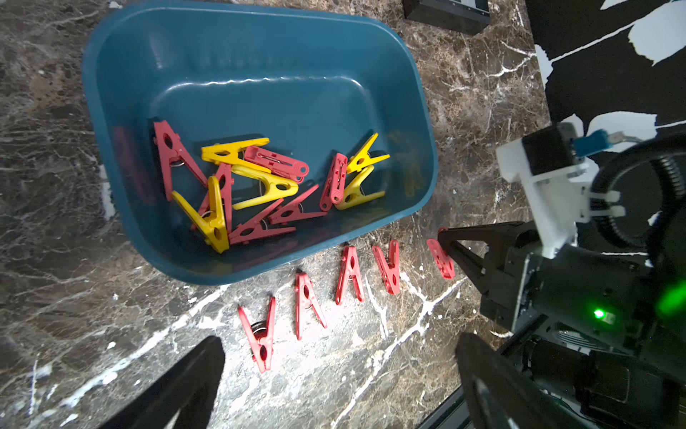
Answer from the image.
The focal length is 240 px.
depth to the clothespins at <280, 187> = 22.5 cm
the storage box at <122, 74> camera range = 15.0 cm
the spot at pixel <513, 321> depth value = 18.4 cm
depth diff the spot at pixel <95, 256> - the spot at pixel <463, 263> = -8.0 cm
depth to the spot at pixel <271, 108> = 22.9 cm
